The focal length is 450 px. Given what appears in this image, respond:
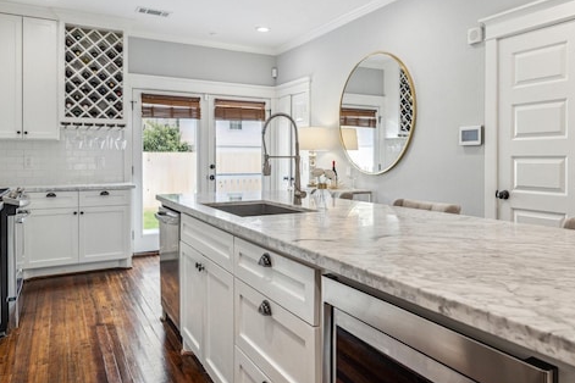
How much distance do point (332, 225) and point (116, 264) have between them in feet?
12.9

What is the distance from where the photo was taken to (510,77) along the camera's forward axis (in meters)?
3.00

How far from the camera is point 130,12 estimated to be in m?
4.79

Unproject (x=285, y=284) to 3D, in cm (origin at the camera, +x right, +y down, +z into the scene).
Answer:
(-1, 30, 147)

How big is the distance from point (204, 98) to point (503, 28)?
12.6 feet

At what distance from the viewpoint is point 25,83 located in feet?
15.1

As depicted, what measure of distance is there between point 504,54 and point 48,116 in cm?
430

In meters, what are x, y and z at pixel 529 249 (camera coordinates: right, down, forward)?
(0.67, 0.16, 1.21)

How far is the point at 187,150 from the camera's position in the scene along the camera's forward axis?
5.85 meters

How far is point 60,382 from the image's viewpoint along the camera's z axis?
2.54m

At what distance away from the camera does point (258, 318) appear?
1682 millimetres

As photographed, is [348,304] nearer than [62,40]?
Yes

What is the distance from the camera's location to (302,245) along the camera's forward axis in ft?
4.25

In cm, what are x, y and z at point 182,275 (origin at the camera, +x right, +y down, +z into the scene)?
(-61, 49, 275)

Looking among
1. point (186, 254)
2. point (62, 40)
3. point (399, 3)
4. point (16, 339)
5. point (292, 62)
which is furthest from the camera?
point (292, 62)

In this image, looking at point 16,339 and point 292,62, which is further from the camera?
point 292,62

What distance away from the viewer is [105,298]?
4.01 metres

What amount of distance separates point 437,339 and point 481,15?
3.04 m

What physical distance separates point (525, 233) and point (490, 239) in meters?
0.20

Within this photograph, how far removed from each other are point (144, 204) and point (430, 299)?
17.2ft

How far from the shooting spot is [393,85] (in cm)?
409

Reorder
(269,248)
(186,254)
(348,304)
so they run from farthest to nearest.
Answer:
1. (186,254)
2. (269,248)
3. (348,304)

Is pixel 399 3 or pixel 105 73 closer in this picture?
pixel 399 3
